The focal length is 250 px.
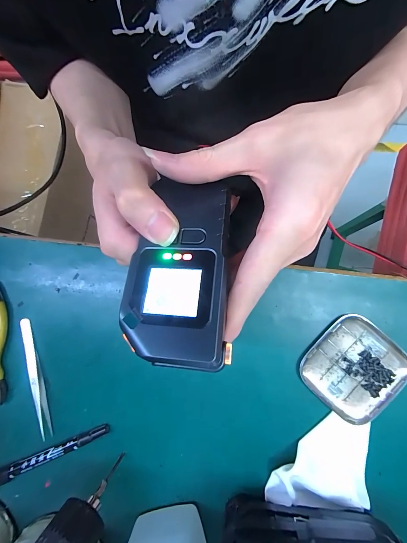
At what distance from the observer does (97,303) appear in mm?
238

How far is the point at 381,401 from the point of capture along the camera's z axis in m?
0.203

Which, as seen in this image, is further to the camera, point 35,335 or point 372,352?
point 35,335

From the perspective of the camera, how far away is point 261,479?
20.9 cm

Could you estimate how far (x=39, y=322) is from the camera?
241 mm

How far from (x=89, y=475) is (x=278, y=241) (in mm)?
255

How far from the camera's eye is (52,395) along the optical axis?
9.11 inches

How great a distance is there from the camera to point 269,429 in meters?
0.215

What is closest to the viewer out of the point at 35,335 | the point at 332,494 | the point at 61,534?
the point at 61,534

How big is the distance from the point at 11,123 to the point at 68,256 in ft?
2.532

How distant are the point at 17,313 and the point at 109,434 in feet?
0.468

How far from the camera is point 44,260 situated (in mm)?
249

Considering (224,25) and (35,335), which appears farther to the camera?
(35,335)

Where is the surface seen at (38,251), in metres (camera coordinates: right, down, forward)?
(-0.165, -0.020, 0.252)

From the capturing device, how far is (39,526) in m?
0.211

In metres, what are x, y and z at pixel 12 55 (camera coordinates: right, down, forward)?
(-0.197, -0.223, 0.261)

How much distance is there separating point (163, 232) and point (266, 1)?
0.193 meters

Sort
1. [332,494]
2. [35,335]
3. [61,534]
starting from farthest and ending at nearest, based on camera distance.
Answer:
[35,335] → [332,494] → [61,534]

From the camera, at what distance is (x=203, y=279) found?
0.139 meters

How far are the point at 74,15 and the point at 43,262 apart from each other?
228 millimetres

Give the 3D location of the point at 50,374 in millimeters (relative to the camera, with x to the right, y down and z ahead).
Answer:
(-142, 95, 234)

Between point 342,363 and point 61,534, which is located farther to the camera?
point 342,363

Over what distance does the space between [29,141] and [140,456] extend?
0.851 meters
